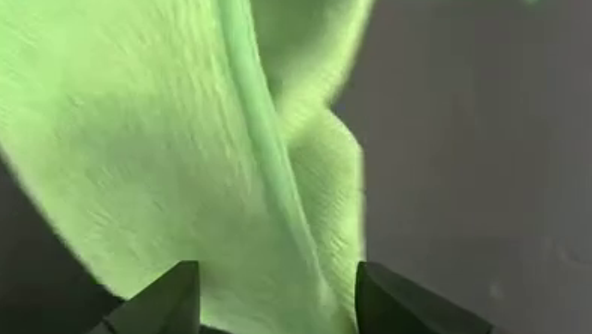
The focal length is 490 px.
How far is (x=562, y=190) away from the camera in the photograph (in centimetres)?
17.9

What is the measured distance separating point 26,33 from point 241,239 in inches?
2.65

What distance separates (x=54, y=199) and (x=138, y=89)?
0.036 meters

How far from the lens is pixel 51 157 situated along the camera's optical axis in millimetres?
111

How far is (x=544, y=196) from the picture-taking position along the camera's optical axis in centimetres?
17.7

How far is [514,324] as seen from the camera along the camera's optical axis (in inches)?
6.54

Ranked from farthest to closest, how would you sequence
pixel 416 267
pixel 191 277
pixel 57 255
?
pixel 416 267 > pixel 57 255 > pixel 191 277

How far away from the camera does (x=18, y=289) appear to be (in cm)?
12.5

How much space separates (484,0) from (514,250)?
0.087m

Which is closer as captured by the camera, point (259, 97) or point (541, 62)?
point (259, 97)

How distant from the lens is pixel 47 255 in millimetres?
128

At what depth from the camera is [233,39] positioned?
97 mm

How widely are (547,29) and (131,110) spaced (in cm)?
15.4

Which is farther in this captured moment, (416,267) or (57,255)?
(416,267)

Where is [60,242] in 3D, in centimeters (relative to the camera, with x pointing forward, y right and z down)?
(13.0, -6.7, 2.1)

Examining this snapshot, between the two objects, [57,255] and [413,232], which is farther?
[413,232]

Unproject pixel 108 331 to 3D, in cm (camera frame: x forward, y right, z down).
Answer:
(6.8, -2.8, 2.4)

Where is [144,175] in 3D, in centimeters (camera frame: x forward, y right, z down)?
(10.9, -3.5, 0.2)

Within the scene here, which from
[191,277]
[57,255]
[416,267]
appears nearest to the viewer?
[191,277]

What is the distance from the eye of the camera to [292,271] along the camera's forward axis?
10.8cm

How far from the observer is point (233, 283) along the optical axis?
0.112 metres

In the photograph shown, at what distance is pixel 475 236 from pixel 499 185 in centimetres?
2.0
